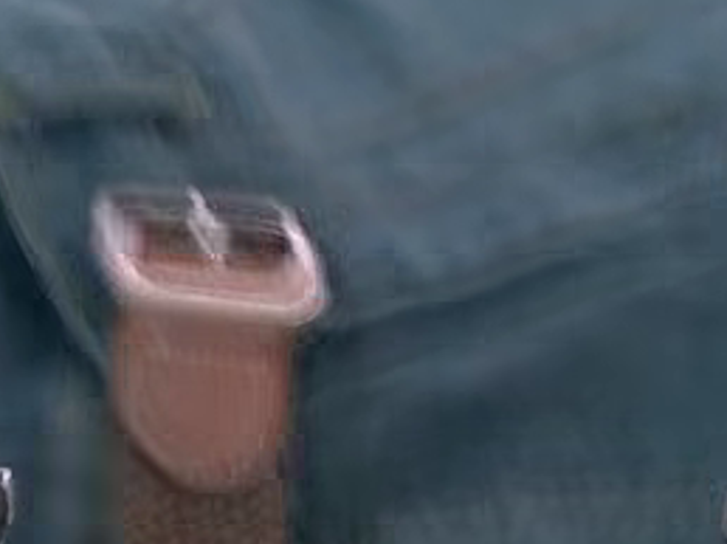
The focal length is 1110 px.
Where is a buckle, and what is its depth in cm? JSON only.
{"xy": [181, 249], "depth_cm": 21.7}
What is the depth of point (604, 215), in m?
0.24
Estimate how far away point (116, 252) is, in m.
0.21
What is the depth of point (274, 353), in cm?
20.0
